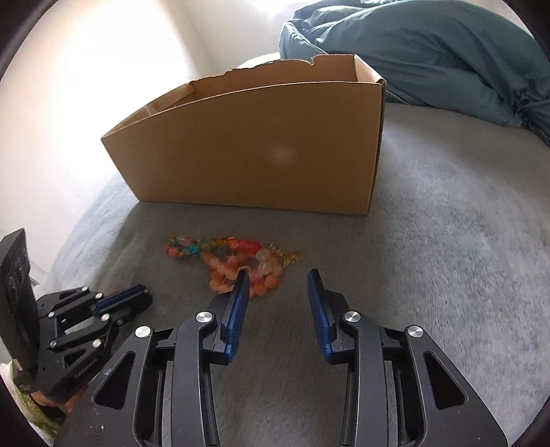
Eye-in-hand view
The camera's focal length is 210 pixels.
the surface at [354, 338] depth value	7.0 cm.
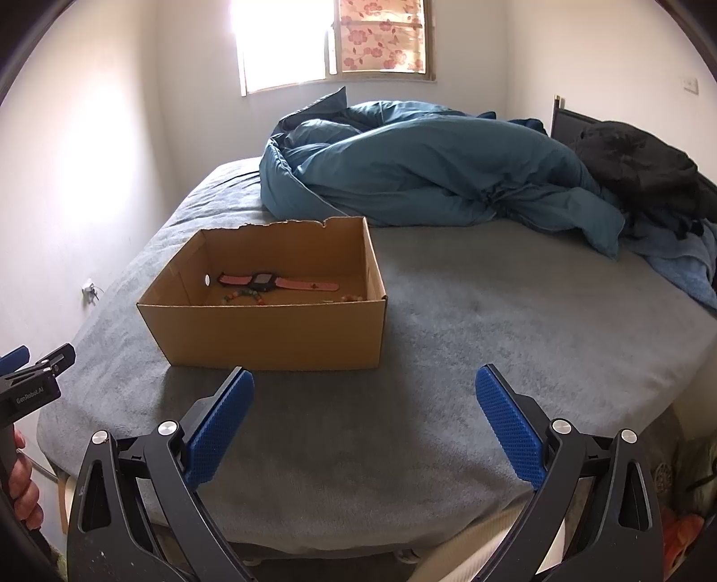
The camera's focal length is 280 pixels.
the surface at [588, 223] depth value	54.7 cm.
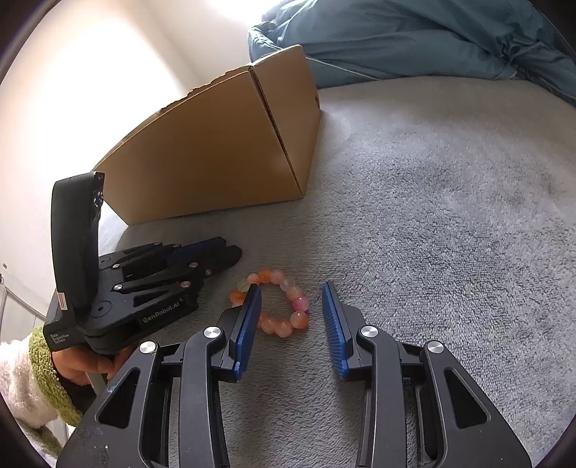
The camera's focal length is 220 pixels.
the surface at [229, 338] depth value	7.5 cm.
